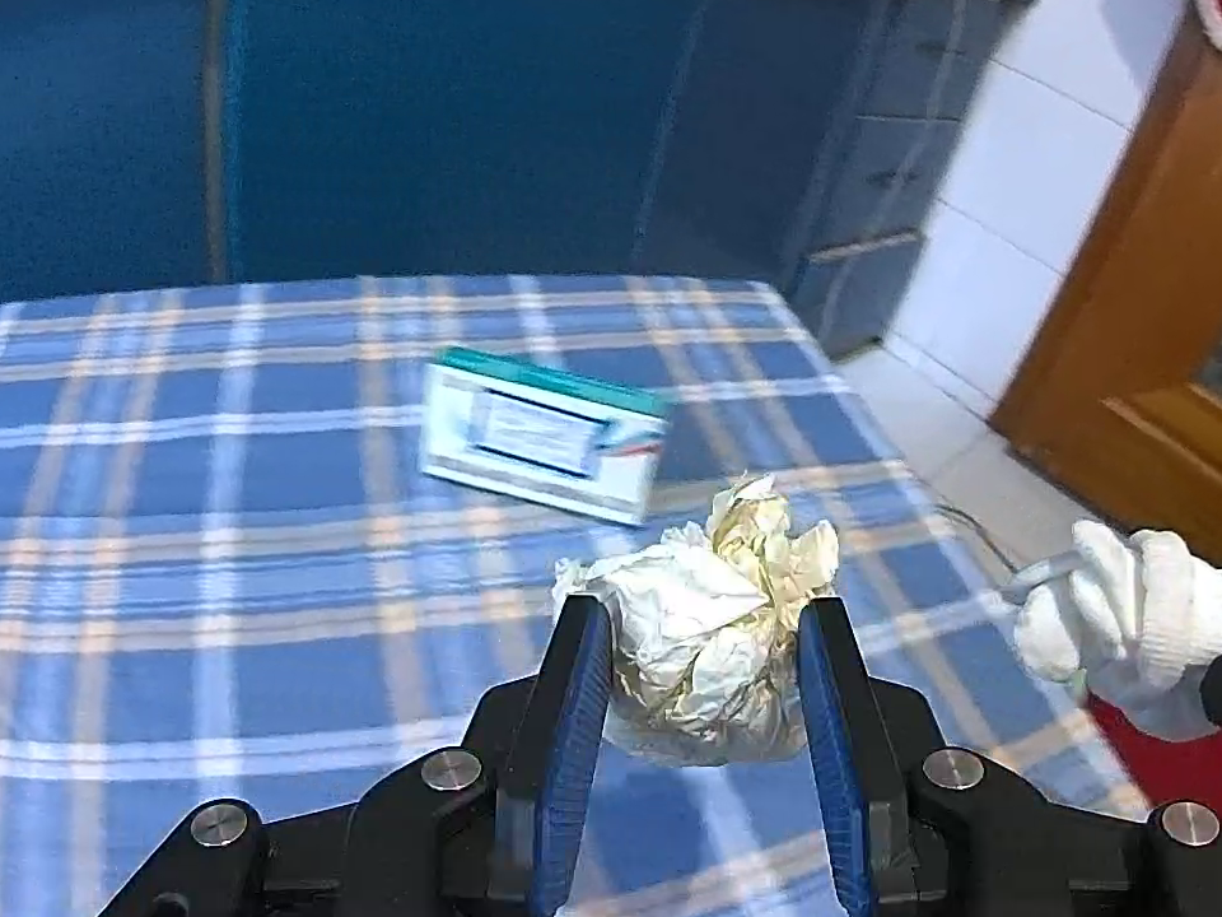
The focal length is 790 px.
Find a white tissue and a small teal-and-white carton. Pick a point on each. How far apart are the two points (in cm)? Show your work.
White tissue: at (703, 605), depth: about 11.5 cm
Small teal-and-white carton: at (512, 427), depth: about 28.5 cm
Difference across the image: about 7.6 cm
Depth difference = 28.5 - 11.5 = 17.0 cm
Total distance = sqrt(difference across the image^2 + depth difference^2) = sqrt(7.6^2 + 17.0^2) = 18.6 cm
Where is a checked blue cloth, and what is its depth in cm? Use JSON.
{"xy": [94, 566], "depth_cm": 21.7}
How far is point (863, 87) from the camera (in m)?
1.015
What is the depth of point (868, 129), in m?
1.091
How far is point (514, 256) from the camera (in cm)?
76.2
